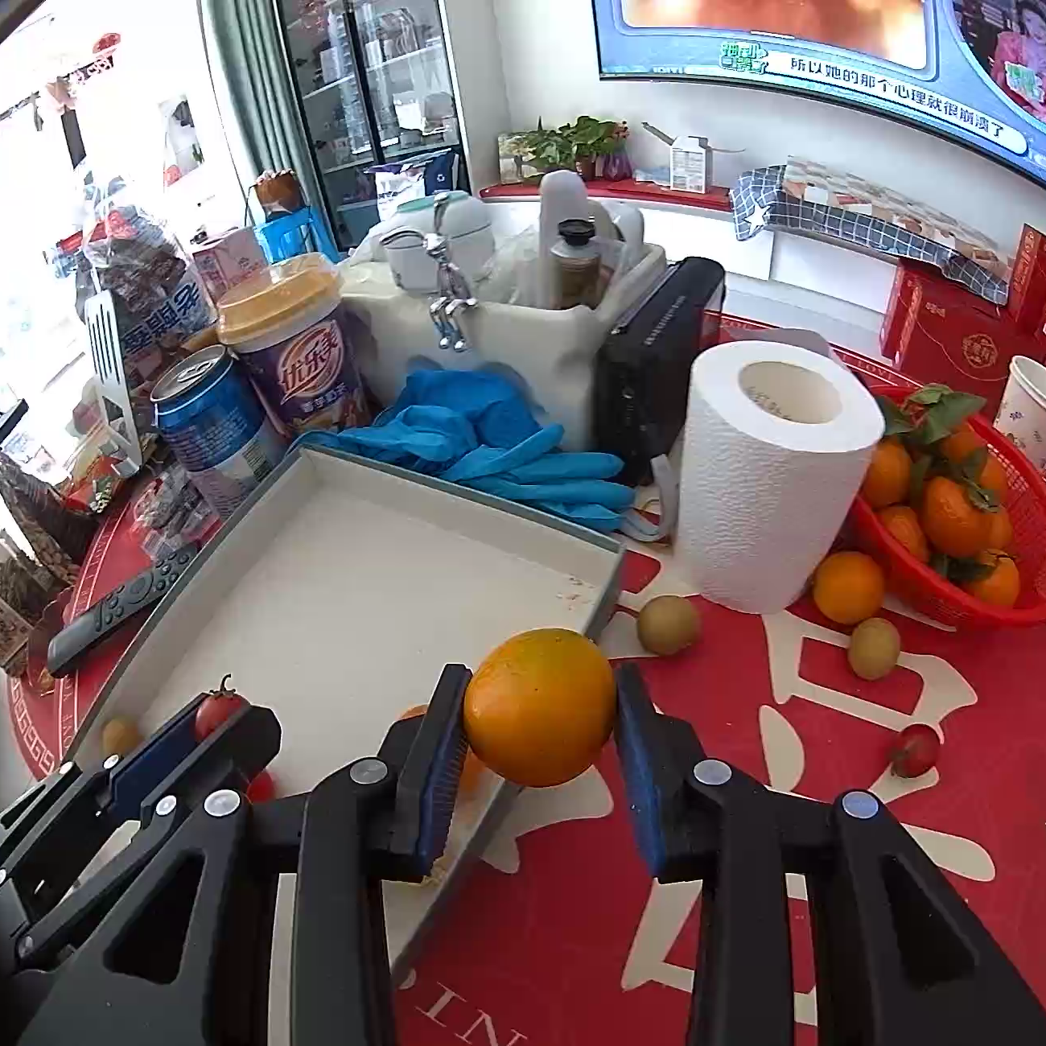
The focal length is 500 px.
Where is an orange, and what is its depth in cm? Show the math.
Position in the image: (543, 695)
Opposite edges: (464, 707), (615, 707)
Span in the image = 615 - 464 = 151 px
Actual span: about 3.2 cm
Depth = focal length * actual span / span in the image = 500 * 3.2 / 151 = 10.6 cm
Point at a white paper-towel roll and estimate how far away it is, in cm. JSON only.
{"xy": [784, 430], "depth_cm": 15.0}
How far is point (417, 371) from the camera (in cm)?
26.4
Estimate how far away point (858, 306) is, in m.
1.17
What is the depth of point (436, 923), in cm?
13.6
